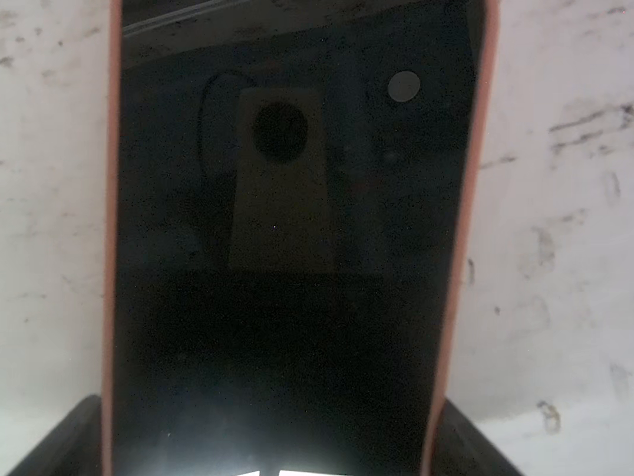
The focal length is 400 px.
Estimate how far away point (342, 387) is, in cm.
8.7
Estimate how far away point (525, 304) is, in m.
0.094
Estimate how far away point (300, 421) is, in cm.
8.8
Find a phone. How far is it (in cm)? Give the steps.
Position in the image: (304, 49)
Edges: (107, 232), (463, 243)
Size in pixels = sqrt((463 - 107)^2 + (243 - 232)^2) = 356 px
Actual size ≈ 7.6 cm
Depth = focal length * actual size / size in pixels = 400 * 7.6 / 356 = 8.5 cm
